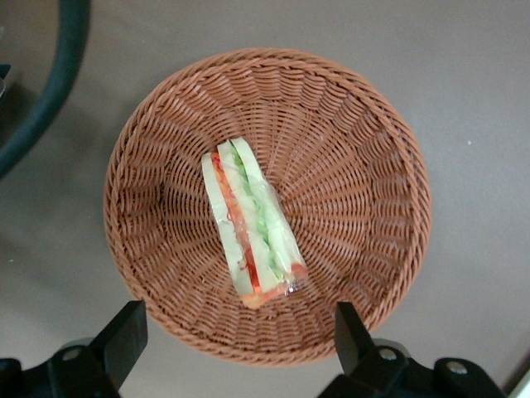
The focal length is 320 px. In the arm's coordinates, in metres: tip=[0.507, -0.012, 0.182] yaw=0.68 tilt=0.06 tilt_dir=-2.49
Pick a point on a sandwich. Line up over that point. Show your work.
Sandwich: at (249, 224)
Going straight down, the gripper lands at: (254, 264)
Gap right in the picture ≈ -0.006 m
Gap up in the picture ≈ 0.023 m
Picture right, in the arm's axes = (cos(yaw), sin(yaw)) = (cos(0.68), sin(0.68)) = (0.778, 0.629)
Picture up, in the arm's axes = (-sin(yaw), cos(yaw)) = (-0.629, 0.778)
Move = gap right × picture right + gap up × picture up = -0.006 × (0.778, 0.629) + 0.023 × (-0.629, 0.778) = (-0.019, 0.014) m
Goal = tip + move = (0.507, -0.012) + (-0.019, 0.014) = (0.488, 0.002) m
Length of the move = √((-0.019)² + 0.014²) = 0.024 m
Lined up before moving (within 0.02 m)? 0.024 ≥ 0.02, so no
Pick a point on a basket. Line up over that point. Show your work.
Basket: at (365, 166)
Going straight down, the gripper lands at: (254, 264)
Gap right in the picture ≈ 0.100 m
Gap up in the picture ≈ 0.062 m
Picture right, in the arm's axes = (cos(yaw), sin(yaw)) = (cos(0.68), sin(0.68)) = (0.778, 0.629)
Picture up, in the arm's axes = (-sin(yaw), cos(yaw)) = (-0.629, 0.778)
Move = gap right × picture right + gap up × picture up = 0.100 × (0.778, 0.629) + 0.062 × (-0.629, 0.778) = (0.039, 0.111) m
Goal = tip + move = (0.507, -0.012) + (0.039, 0.111) = (0.546, 0.099) m
Length of the move = √(0.039² + 0.111²) = 0.118 m
Lined up before moving (within 0.02 m)? 0.118 ≥ 0.02, so no
